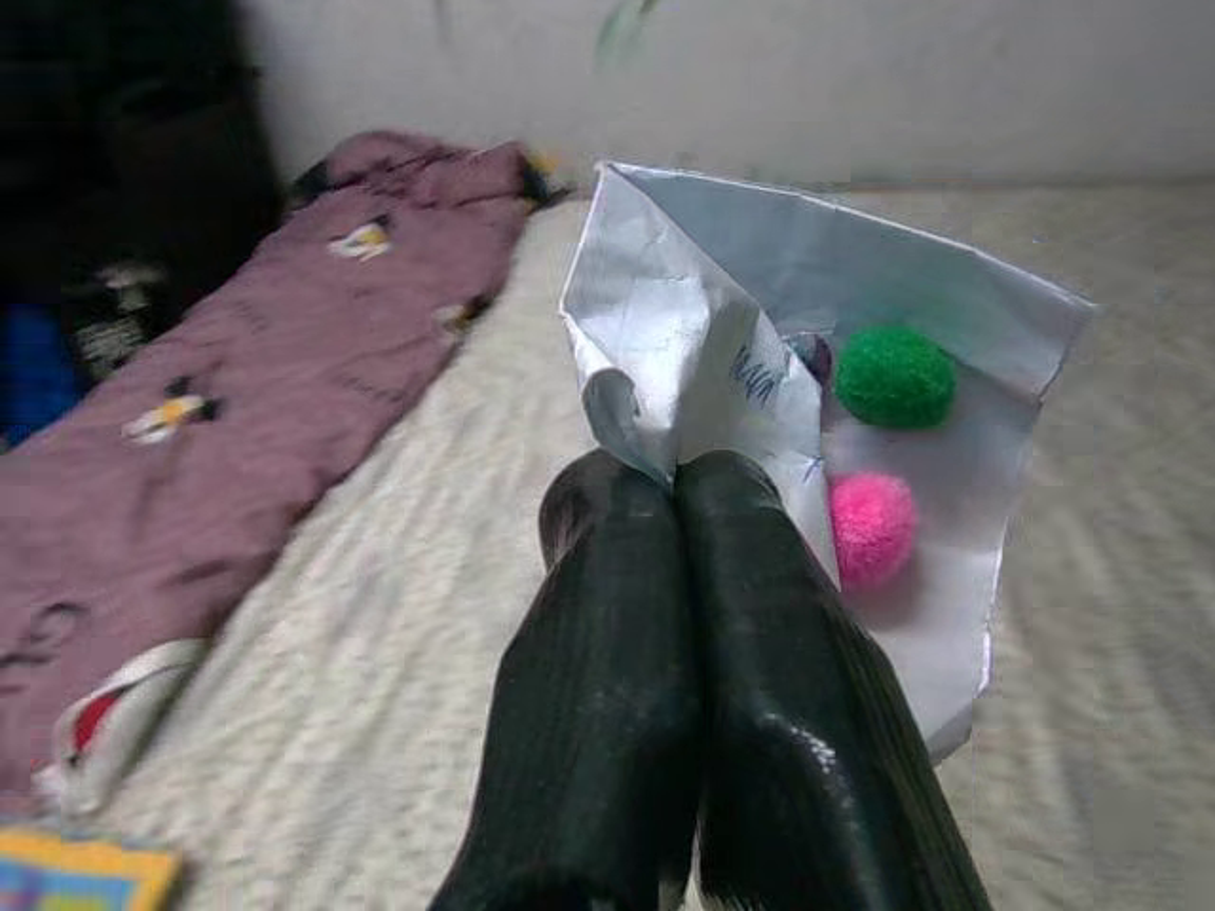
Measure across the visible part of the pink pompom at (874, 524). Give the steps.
Physical size ≈ 2.0 cm
Opposite edges: (868, 472), (882, 585)
Size in pixels = √((882 - 868)² + (585 - 472)²) = 114 px
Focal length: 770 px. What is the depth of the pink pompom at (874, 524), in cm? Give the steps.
Depth = focal length · physical size / size in pixels = 770 · 2.0 / 114 = 13.5 cm
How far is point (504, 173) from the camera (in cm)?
124.8
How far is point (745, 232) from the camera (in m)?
0.123
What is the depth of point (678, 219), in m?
0.119
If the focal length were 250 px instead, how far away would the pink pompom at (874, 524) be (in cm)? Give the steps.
Depth = focal length · physical size / size in pixels = 250 · 2.0 / 114 = 4.4 cm
